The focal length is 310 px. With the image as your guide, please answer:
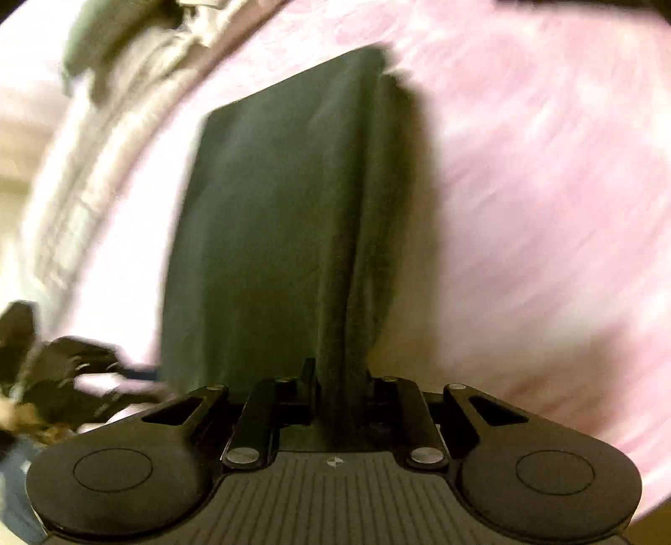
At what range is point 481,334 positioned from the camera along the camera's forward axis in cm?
18.1

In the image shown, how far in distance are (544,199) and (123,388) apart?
381 millimetres

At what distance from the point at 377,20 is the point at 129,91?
0.42m

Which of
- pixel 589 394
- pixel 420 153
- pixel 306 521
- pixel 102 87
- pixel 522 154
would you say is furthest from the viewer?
pixel 102 87

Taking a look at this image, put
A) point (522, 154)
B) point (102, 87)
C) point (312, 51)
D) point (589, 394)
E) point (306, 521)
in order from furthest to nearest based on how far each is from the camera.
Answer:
1. point (102, 87)
2. point (312, 51)
3. point (522, 154)
4. point (589, 394)
5. point (306, 521)

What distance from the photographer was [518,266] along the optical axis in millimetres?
173

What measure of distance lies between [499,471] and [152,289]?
0.45 meters

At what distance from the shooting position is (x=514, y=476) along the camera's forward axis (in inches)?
1.75

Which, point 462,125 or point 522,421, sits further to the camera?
point 462,125

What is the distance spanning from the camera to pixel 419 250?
21.0 cm

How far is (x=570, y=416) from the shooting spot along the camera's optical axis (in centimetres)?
14.0

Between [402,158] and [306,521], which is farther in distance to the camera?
[402,158]

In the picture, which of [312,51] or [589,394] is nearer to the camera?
[589,394]

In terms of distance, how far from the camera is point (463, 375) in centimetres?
18.3

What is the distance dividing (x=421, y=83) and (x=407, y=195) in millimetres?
113

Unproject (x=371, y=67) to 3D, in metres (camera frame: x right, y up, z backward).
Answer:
(0.029, 0.154, -0.179)

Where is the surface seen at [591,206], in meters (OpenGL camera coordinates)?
(0.171, 0.053, -0.147)

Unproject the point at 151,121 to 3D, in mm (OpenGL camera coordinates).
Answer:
(-317, 294, -433)

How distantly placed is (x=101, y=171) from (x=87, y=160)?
4.6 cm

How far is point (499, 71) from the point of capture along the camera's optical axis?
0.19 meters

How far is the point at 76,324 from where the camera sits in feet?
2.10

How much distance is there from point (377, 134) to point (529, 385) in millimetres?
181

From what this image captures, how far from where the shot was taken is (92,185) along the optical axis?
479 mm
